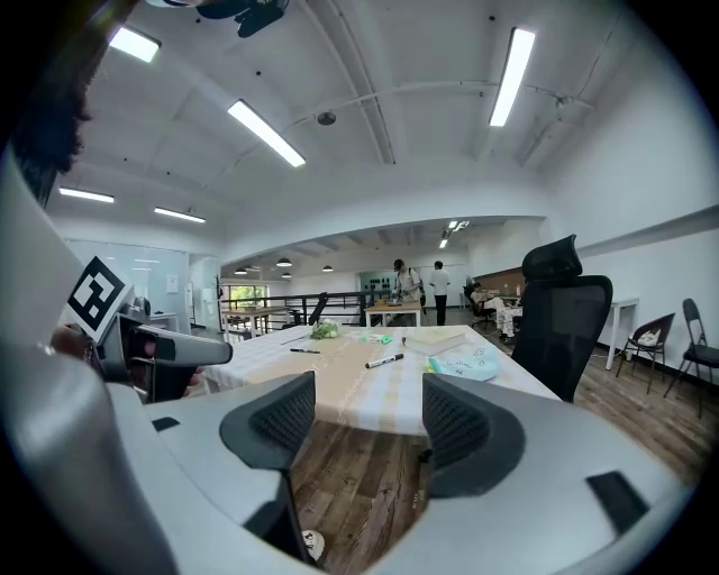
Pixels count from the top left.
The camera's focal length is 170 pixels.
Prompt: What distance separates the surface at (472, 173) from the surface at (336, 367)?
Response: approx. 3.88 m

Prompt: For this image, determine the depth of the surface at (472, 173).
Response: approx. 2.52 m

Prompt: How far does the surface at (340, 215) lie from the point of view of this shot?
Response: approx. 3.30 m

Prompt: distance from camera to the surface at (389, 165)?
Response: approx. 2.97 m

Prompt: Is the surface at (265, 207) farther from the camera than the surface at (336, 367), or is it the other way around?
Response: the surface at (265, 207)

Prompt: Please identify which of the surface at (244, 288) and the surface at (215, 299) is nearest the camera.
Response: the surface at (215, 299)

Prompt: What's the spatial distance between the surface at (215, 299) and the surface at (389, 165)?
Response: approx. 6.01 m

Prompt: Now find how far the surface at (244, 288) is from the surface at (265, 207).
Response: approx. 2.90 m

